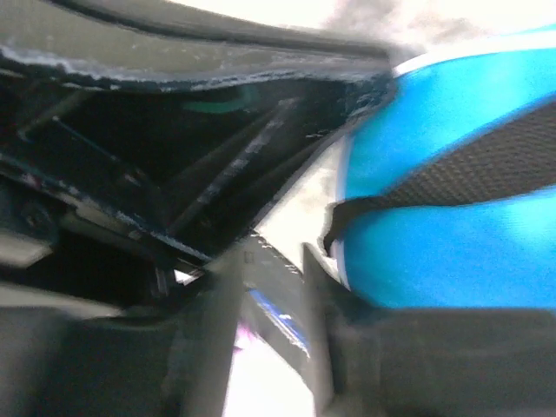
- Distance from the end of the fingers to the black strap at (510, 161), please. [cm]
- 9.4 centimetres, roughly.
